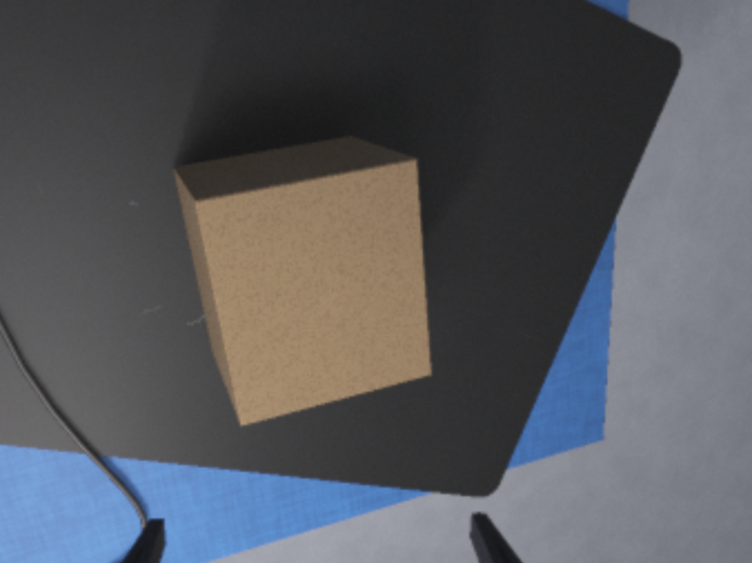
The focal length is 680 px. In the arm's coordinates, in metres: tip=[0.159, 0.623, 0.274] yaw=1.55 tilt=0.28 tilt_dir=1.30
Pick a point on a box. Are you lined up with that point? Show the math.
Box: at (308, 272)
Where the gripper would land: (174, 216)
Offset right in the picture ≈ 0.054 m
Offset up in the picture ≈ -0.009 m
Picture right, in the arm's axes = (cos(yaw), sin(yaw)) = (cos(1.55), sin(1.55)) = (0.021, 1.000)
Picture up, in the arm's axes = (-sin(yaw), cos(yaw)) = (-1.000, 0.021)
Move = offset right · picture right + offset up · picture up = 0.054 · (0.021, 1.000) + (-0.009) · (-1.000, 0.021) = (0.010, 0.054) m
Target = tip + move = (0.159, 0.623) + (0.010, 0.054) = (0.169, 0.677) m
Length of the move = √(0.010² + 0.054²) = 0.055 m
Lined up (within 0.02 m)? 0.055 ≥ 0.02, so no
